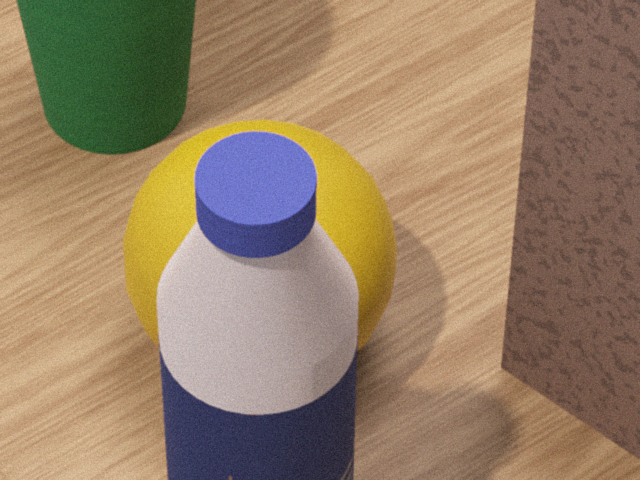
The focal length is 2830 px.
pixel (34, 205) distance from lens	89 cm.
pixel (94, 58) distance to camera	86 cm.
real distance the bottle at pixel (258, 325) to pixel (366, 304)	11 cm.
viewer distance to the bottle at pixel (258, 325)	71 cm.
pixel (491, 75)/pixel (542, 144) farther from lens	Pixel (491, 75).
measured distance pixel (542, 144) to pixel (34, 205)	20 cm.
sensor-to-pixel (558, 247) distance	79 cm.
